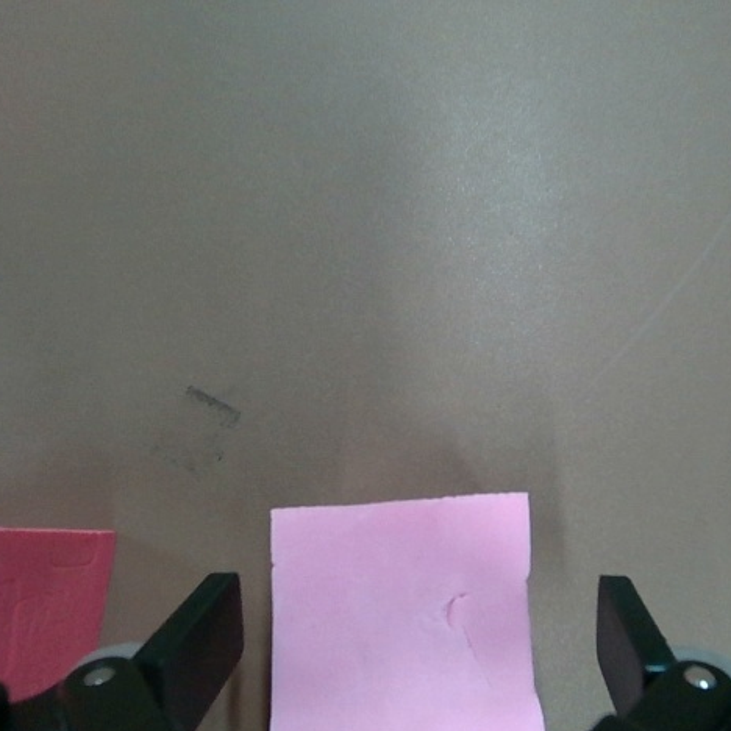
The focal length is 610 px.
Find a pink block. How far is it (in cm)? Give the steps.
Pixel: (402, 652)
Edge pixels: (274, 621), (528, 621)
Span in pixels = 528 - 274 = 254 px
Real span ≈ 6.5 cm
Depth = focal length · real span / span in pixels = 610 · 6.5 / 254 = 15.6 cm
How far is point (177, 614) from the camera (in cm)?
12.7
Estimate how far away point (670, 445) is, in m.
0.204
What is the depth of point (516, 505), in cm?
15.6
